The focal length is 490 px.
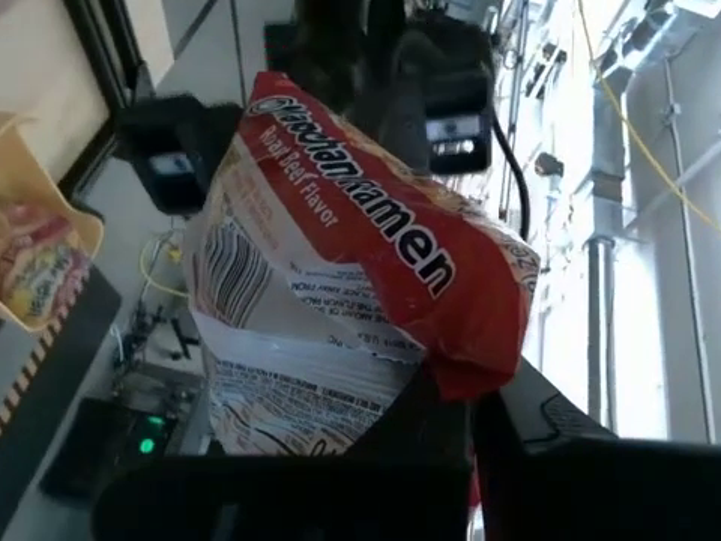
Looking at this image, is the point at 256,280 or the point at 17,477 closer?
the point at 256,280

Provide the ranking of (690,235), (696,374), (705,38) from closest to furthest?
(696,374) < (690,235) < (705,38)

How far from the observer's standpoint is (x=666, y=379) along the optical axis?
2665 millimetres

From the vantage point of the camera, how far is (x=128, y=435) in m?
2.68

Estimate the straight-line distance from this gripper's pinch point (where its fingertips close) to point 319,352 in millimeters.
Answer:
30

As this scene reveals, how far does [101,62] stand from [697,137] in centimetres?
350.8

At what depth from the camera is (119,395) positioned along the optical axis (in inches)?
116.58

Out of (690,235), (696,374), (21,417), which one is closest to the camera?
(21,417)

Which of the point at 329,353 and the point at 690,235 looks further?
the point at 690,235

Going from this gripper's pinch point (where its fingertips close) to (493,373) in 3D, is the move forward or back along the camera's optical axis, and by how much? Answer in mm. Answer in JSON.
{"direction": "back", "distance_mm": 29}

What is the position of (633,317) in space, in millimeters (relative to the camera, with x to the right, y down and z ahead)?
(1763, 307, 2958)

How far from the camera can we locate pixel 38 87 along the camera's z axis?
54.9 cm

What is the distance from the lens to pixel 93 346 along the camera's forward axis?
2623 mm

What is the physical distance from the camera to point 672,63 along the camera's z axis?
3.42 meters

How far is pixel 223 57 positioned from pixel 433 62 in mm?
3321

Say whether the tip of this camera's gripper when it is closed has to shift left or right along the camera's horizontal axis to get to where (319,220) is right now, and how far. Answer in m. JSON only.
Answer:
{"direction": "left", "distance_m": 0.031}

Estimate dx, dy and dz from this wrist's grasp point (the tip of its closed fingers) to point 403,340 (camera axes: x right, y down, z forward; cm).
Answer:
(-1.3, -0.6, -1.3)

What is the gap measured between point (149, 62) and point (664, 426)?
3.01 m

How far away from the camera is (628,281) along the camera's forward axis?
10.129 ft

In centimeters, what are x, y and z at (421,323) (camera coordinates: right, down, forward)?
(1.1, 1.0, 8.8)

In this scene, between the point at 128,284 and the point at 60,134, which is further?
the point at 128,284

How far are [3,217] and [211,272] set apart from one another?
49.7 centimetres

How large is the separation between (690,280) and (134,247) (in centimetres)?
320.1

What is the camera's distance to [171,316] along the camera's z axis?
3464 millimetres

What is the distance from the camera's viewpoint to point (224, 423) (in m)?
0.13

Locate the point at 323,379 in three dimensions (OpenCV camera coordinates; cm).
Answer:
(-0.8, 2.4, 10.8)

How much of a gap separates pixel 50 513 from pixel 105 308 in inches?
41.12
